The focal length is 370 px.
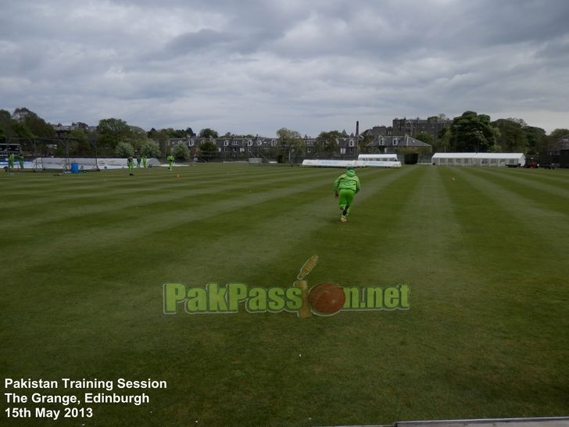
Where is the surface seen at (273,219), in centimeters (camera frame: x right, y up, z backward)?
(-36, -20, -1271)

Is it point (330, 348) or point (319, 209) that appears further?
point (319, 209)

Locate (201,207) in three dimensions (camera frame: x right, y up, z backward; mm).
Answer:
(-3375, 238, -15000)

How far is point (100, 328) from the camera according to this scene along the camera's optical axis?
4965 millimetres

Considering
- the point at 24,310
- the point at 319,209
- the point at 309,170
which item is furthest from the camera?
the point at 309,170

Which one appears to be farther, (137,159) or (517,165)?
(517,165)

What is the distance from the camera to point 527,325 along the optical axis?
514 cm

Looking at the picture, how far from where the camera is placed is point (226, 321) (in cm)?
529

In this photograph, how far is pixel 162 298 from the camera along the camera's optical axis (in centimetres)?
598

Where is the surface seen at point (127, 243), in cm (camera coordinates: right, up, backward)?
(-393, -75, -923)

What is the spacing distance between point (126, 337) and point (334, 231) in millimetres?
7253

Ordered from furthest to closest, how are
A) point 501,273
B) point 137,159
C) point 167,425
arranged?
point 137,159, point 501,273, point 167,425

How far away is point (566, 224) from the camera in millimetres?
12719

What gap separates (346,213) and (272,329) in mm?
8380

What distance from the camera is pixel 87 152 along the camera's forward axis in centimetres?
6738

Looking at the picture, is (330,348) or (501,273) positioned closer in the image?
(330,348)

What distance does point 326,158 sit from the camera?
262ft

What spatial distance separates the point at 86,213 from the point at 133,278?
25.1ft

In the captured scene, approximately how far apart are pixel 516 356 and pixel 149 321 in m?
4.71

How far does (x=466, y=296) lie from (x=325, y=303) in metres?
2.50

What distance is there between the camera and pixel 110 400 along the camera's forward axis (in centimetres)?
363

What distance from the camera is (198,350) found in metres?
4.45

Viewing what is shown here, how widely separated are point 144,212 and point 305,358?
10.9m
